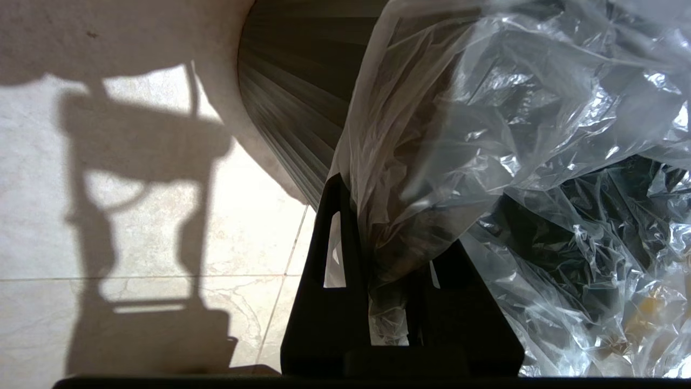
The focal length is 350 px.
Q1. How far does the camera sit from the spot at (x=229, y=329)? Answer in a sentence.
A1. The spot at (x=229, y=329) has a depth from the camera of 50.8 cm.

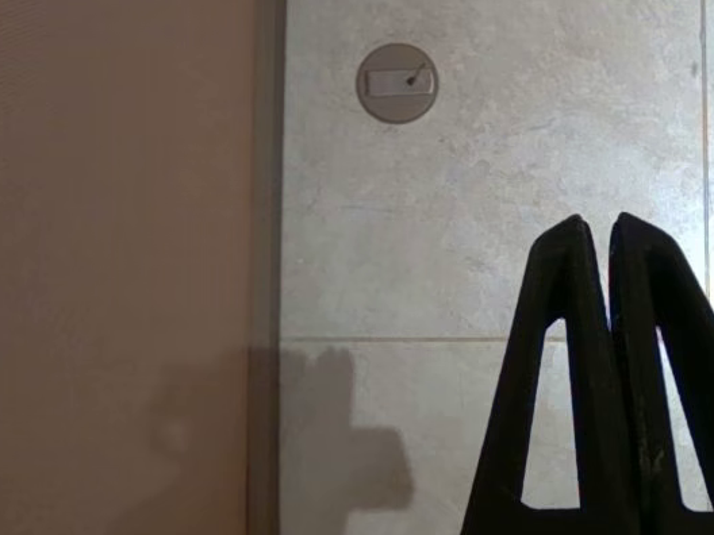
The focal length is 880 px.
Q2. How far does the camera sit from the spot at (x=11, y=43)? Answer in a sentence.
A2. The spot at (x=11, y=43) has a depth from the camera of 36.9 cm.

